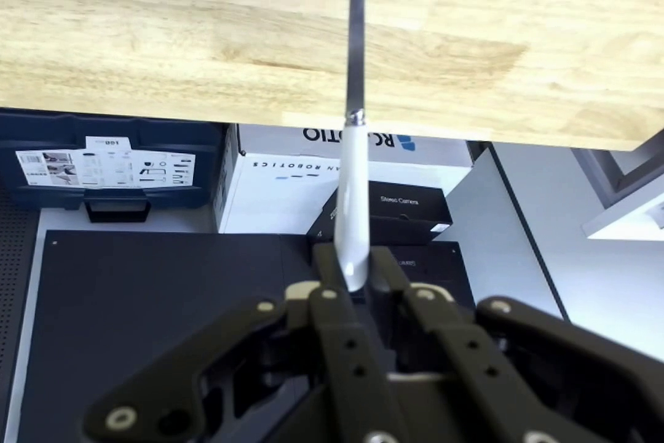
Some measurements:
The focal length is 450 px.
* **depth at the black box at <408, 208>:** 31.0 in.
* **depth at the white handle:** 6.3 in.
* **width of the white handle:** 0.4 in.
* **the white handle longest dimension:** 2.3 in.
